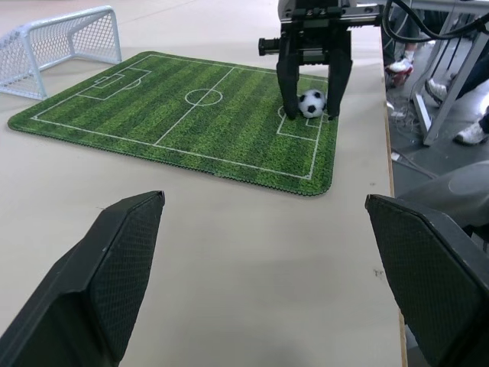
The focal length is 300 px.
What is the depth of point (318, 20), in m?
0.233
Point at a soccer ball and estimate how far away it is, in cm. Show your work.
Location: (313, 99)
Edges: (312, 89), (312, 118)
Apparent size = 118 − 89 = 29 px
Physical size ≈ 2.3 cm
Depth = focal length × physical size ÷ apparent size = 300 × 2.3 ÷ 29 = 23.8 cm
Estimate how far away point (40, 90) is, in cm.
24.8
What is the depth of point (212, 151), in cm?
20.3
